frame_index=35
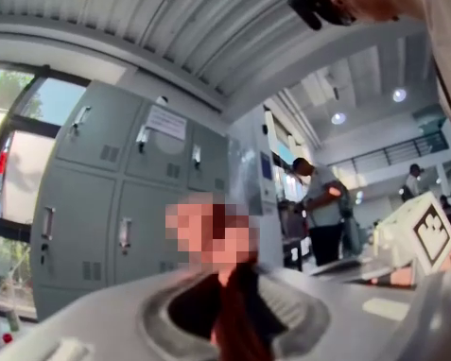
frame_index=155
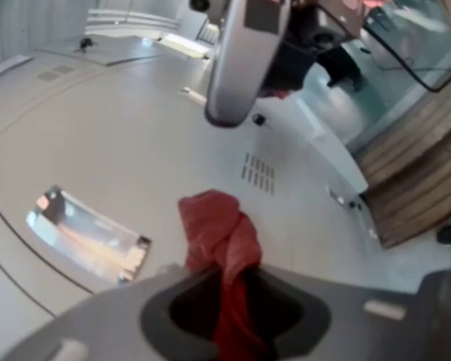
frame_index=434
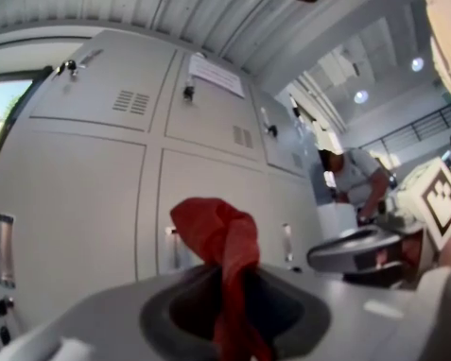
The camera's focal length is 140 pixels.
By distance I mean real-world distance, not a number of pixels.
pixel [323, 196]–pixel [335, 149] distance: 5.58 metres.
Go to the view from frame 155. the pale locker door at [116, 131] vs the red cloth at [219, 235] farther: The pale locker door.
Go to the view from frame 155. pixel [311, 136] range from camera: 0.52 metres.
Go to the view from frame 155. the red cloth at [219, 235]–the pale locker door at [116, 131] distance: 0.16 metres.
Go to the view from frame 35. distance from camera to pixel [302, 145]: 5.77 metres.
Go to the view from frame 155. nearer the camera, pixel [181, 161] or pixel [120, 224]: Pixel [120, 224].
